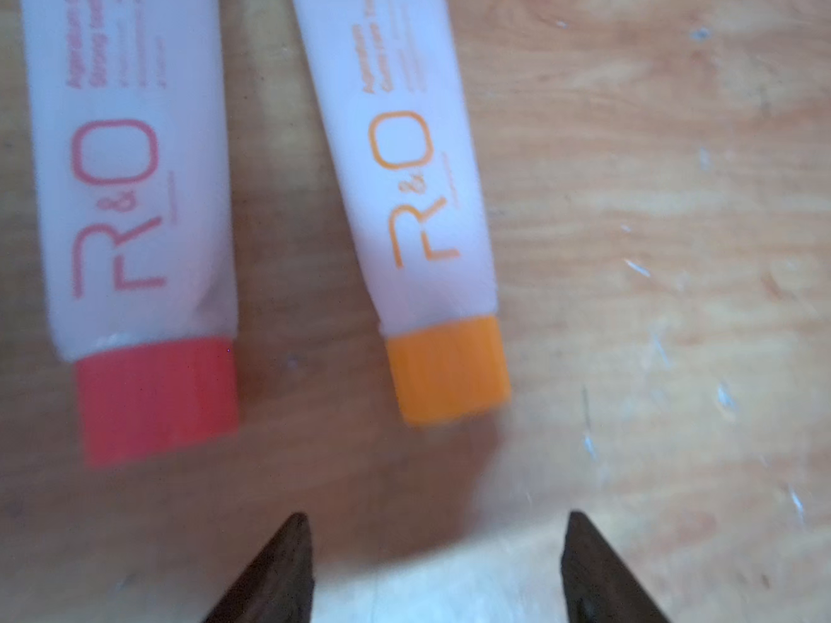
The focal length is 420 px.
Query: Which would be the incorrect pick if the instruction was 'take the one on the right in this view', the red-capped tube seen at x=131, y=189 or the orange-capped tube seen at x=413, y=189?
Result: the red-capped tube
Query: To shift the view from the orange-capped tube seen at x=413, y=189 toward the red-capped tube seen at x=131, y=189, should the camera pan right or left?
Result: left
